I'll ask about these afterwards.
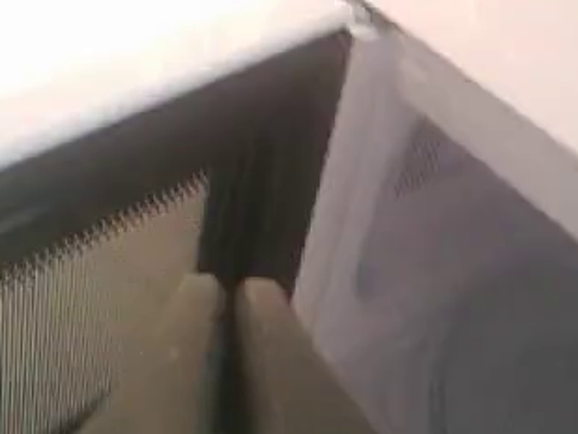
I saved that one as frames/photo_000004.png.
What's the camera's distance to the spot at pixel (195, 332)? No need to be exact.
4 inches.
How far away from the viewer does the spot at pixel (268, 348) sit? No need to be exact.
4 inches.
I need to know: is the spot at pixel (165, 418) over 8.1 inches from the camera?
No.
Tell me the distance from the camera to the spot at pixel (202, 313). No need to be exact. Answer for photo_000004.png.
4 inches.
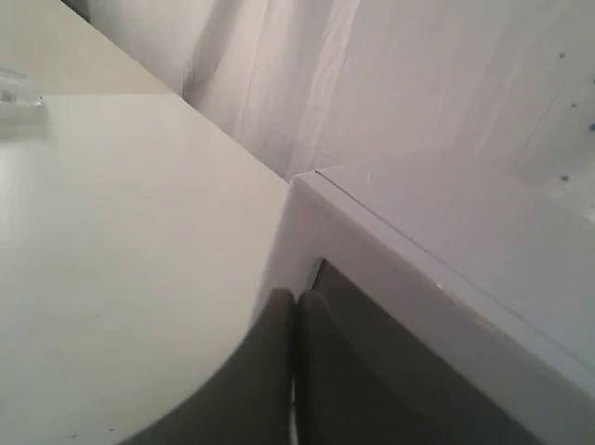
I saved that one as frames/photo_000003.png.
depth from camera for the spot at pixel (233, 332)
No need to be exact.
21 inches.
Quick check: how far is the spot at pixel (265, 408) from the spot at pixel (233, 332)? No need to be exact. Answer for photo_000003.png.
19 inches.
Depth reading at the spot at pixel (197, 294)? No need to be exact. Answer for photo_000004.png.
4 inches.
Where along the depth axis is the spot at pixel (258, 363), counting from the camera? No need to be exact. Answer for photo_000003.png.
3 inches.
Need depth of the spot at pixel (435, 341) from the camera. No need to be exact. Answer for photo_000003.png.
12 inches.
